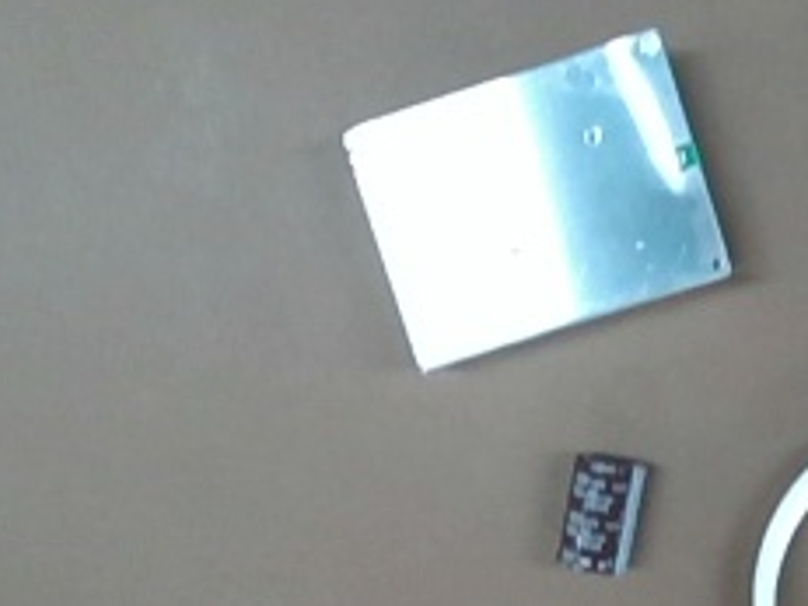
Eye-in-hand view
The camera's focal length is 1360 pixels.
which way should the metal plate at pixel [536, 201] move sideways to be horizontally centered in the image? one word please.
left

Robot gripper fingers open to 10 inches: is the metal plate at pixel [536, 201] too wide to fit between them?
no

